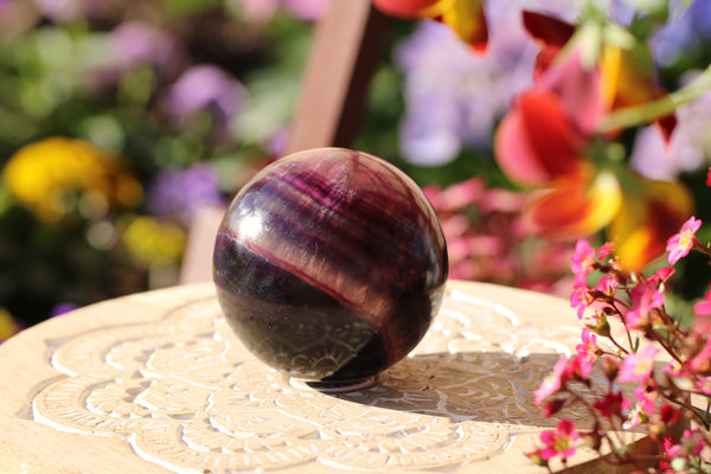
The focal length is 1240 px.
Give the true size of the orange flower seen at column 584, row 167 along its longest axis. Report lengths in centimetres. 4.3 centimeters
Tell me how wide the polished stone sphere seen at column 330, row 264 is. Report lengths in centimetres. 6.9 centimeters
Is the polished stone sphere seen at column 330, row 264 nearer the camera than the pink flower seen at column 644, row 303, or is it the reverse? The pink flower
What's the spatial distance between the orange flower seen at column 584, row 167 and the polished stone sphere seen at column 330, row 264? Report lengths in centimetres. 12.3 centimeters
